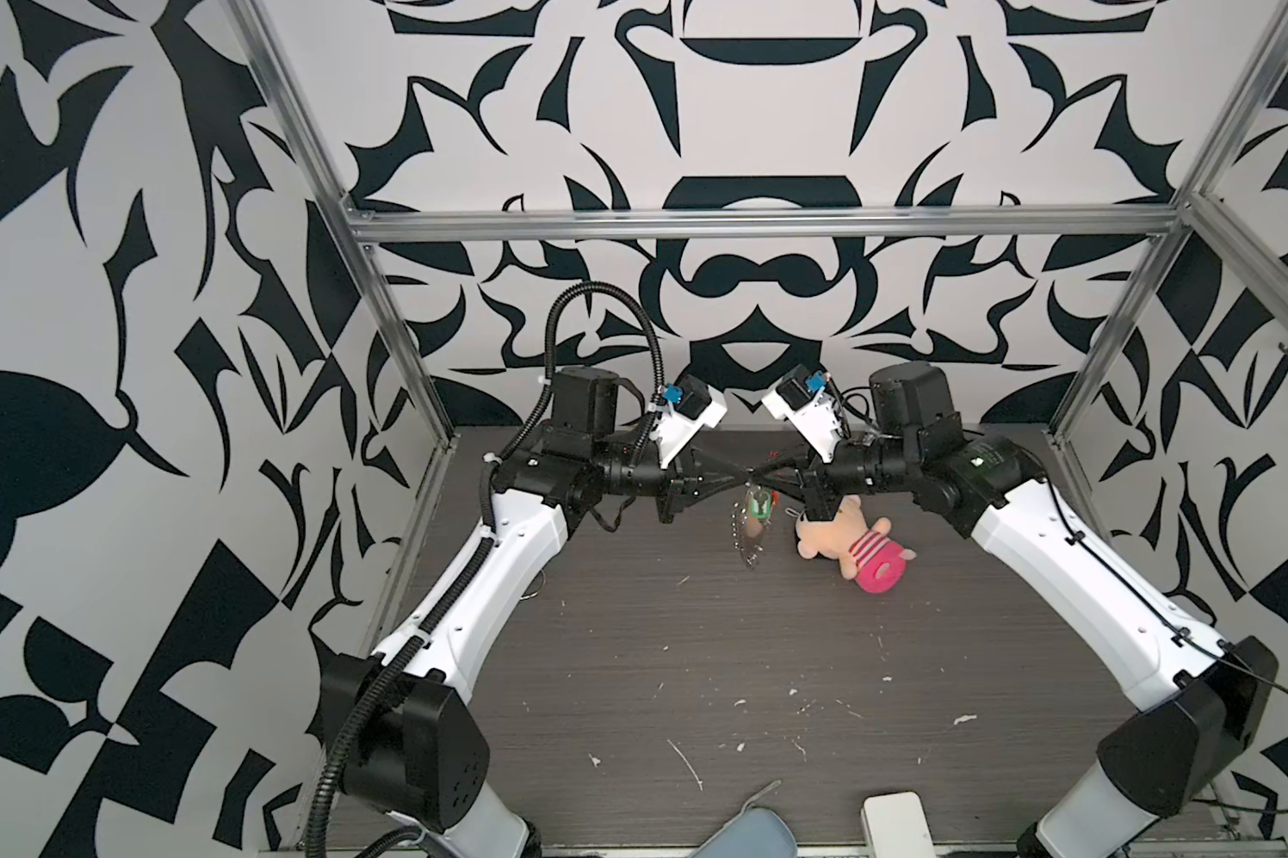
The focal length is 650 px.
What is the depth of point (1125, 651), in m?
0.467
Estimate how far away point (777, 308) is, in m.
1.098
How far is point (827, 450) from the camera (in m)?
0.647
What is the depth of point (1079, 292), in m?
1.068
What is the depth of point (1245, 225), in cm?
85.6
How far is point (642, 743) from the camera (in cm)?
87.3
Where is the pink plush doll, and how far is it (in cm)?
(867, 556), 98.7 cm
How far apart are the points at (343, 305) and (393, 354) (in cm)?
12.2
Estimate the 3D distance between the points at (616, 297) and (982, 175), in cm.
63.8
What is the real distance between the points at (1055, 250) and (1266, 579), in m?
0.553
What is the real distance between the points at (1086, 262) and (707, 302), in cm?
61.0
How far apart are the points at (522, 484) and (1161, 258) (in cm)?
100.6
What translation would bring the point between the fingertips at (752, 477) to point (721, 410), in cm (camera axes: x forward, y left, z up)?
-7.9, 3.4, 6.4
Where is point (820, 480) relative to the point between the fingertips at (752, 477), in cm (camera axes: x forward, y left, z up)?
-8.8, -6.3, -0.6
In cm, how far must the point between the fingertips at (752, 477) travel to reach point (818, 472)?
11.1
